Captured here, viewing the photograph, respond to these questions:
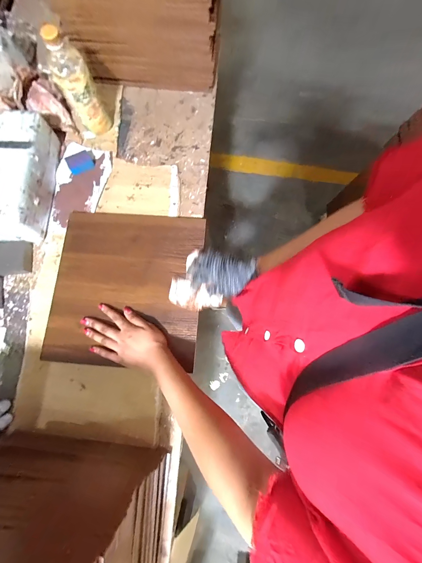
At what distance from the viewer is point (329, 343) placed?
0.678 feet

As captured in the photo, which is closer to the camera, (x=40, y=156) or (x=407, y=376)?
(x=407, y=376)

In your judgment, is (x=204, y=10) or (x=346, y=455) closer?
(x=346, y=455)

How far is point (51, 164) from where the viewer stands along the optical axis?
56.5cm

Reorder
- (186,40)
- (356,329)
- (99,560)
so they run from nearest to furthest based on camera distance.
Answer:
1. (356,329)
2. (99,560)
3. (186,40)

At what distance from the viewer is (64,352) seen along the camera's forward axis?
49.2cm

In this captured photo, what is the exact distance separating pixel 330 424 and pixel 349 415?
0.65 inches

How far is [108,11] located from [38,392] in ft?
2.63

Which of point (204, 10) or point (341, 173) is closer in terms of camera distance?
point (204, 10)

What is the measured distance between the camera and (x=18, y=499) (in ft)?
1.02

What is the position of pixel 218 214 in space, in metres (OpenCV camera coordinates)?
(0.048, -0.438, 1.535)

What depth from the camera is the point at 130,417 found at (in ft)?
1.56

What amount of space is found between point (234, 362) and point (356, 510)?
28.4 cm

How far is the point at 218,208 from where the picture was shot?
5.035ft

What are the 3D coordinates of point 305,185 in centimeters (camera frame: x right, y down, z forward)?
(61.3, -62.5, 153.1)

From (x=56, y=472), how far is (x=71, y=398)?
142 mm

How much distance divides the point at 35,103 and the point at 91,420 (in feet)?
2.50

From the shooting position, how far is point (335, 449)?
0.17 metres

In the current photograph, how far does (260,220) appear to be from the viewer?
1574mm

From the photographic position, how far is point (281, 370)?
284mm

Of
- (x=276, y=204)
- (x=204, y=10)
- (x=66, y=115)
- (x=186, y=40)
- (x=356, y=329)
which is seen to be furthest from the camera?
(x=276, y=204)

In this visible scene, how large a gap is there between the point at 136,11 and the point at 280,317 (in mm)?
673

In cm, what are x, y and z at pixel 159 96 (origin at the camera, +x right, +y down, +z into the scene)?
(-14.2, -50.7, 64.5)
